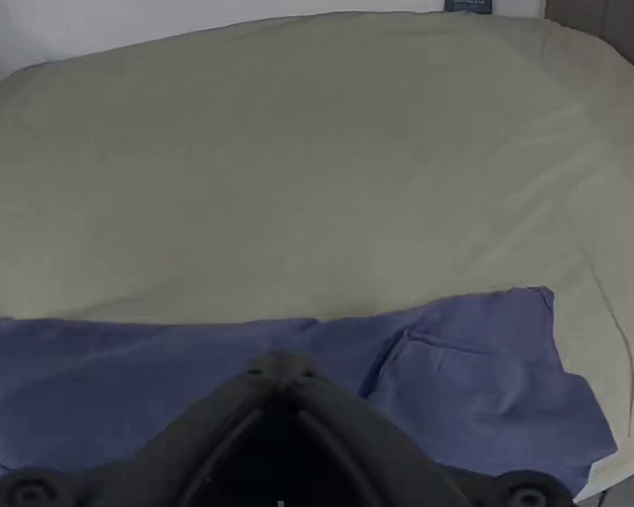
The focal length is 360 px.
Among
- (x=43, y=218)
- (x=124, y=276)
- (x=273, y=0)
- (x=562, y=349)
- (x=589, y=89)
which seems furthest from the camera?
(x=273, y=0)

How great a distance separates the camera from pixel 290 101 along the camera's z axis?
1.796 ft

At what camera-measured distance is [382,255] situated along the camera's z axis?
1.156 feet

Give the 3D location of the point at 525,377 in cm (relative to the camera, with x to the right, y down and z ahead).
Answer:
(14.8, 9.3, 22.6)

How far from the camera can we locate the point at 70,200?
42.3cm

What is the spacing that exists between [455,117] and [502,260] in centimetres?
26.4

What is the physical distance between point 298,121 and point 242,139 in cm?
8.8

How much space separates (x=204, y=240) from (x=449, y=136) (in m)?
0.355

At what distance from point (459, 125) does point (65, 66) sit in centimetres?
115.2

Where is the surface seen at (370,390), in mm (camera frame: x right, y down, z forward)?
(38, 96, 240)

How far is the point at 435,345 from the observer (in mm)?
245

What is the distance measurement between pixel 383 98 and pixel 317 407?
1.796 feet

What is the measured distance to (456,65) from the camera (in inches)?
24.14

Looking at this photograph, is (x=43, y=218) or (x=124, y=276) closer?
(x=124, y=276)

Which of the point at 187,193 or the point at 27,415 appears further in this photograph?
the point at 187,193

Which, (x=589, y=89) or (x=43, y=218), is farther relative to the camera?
(x=589, y=89)

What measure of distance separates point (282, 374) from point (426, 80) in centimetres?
62.2

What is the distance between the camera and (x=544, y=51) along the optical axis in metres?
0.649

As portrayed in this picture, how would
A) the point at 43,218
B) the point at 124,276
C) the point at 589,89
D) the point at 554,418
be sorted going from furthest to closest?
the point at 589,89
the point at 43,218
the point at 124,276
the point at 554,418

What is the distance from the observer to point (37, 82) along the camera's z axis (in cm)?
78.7

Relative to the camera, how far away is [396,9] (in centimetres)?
97.2

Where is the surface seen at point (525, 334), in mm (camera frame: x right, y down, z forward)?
(162, 68, 252)

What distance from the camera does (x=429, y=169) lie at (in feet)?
1.397
